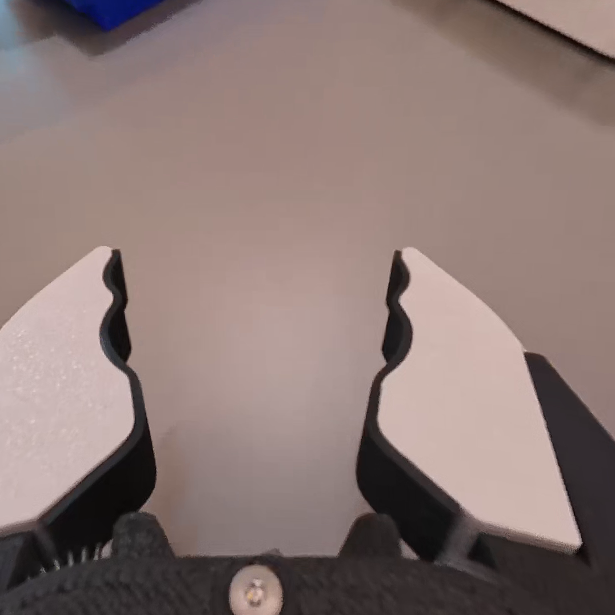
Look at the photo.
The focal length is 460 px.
> From where this photo was taken, how far away is the spot at pixel (154, 100)? No need to be exact.
Somewhere near 31 centimetres.
> From where this photo was taken, how far away is the bare grey table at (271, 153)? No need to be exact.
Somewhere near 29 centimetres.
> From where this photo was taken, how far away is the spot at pixel (526, 266)? No need to be exact.
Somewhere near 26 centimetres.
